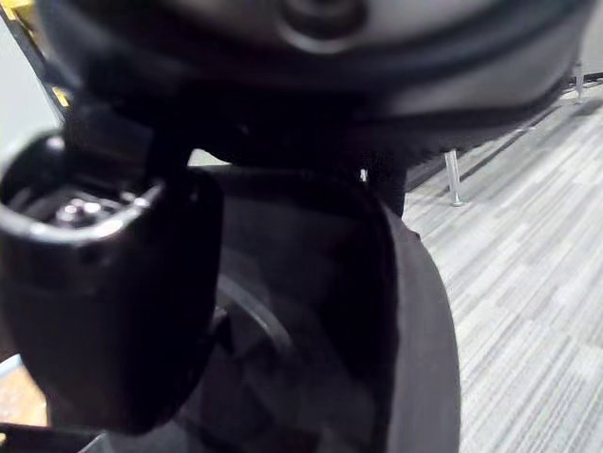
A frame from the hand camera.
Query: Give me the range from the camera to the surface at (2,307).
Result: 49mm
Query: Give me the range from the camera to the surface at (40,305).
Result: 48mm
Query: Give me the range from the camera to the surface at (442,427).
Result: 79mm
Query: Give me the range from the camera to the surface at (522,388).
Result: 579mm
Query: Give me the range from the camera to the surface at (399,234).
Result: 74mm
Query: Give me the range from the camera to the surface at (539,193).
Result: 1088mm
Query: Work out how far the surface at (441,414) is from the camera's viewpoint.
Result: 80mm
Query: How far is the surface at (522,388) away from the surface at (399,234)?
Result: 747mm
